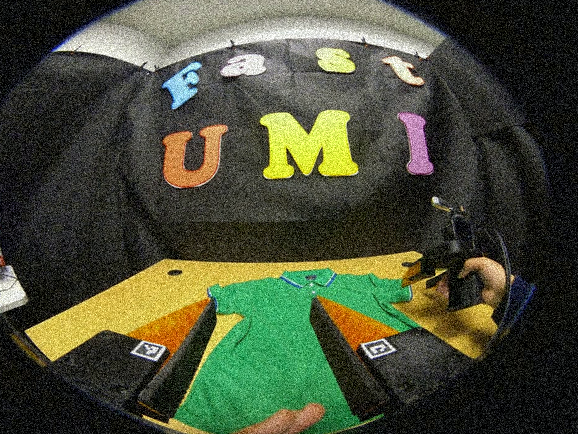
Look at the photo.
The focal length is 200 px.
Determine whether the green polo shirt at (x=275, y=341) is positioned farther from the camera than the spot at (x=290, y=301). No.
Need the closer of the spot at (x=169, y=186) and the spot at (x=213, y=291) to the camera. The spot at (x=213, y=291).
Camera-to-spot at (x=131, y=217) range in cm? 67.4 centimetres.
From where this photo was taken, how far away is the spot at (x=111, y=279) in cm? 55.7 centimetres.
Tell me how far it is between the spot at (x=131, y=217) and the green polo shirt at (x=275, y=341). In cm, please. 82.3 centimetres.
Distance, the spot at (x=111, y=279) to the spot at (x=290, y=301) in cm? 79.9 centimetres.
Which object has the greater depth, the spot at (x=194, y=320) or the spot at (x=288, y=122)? The spot at (x=288, y=122).
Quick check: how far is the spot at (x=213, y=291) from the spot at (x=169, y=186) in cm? 51.2 centimetres.
